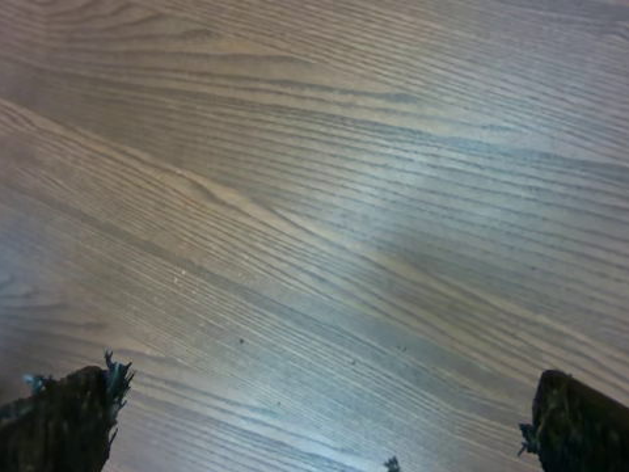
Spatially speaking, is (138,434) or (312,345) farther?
(138,434)

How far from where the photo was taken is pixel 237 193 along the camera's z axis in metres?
0.362

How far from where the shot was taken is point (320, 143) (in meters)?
0.341

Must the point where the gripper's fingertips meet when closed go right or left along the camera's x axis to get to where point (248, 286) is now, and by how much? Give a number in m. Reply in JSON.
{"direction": "left", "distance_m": 0.059}

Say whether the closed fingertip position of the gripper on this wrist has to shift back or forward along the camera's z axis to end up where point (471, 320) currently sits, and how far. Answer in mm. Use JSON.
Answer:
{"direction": "forward", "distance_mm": 224}

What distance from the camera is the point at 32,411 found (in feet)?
0.234

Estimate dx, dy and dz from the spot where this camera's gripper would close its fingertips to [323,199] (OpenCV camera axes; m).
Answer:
(0.004, -0.063, 0.249)

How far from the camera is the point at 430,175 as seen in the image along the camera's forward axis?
12.62 inches

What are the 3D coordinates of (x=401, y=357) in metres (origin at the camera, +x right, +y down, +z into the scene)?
(0.069, 0.096, 0.334)

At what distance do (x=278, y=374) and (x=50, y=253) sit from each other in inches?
9.90

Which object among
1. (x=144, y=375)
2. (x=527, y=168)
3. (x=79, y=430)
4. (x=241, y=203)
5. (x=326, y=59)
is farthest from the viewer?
(x=144, y=375)

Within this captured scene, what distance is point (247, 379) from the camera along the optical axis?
37.0cm

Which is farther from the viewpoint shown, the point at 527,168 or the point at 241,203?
the point at 241,203

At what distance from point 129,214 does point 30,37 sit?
19.8cm

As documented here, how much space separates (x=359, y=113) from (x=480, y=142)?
3.70 inches

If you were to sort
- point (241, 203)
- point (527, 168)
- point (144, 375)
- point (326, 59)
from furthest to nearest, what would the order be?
point (144, 375)
point (241, 203)
point (326, 59)
point (527, 168)

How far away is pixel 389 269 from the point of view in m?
0.333

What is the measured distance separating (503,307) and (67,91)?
0.427 metres

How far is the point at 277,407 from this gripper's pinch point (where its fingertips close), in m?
0.294

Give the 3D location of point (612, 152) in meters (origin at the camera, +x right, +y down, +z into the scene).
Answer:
(0.209, -0.058, 0.287)

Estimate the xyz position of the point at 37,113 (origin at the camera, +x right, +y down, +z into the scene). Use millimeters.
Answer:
(-264, -117, 411)

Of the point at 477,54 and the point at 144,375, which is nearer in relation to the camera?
the point at 477,54

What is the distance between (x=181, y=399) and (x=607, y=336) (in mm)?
351

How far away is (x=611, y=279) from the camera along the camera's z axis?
0.292 m

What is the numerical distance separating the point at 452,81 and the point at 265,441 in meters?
0.332

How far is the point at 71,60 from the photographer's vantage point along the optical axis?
39.9cm

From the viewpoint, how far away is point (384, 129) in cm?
32.8
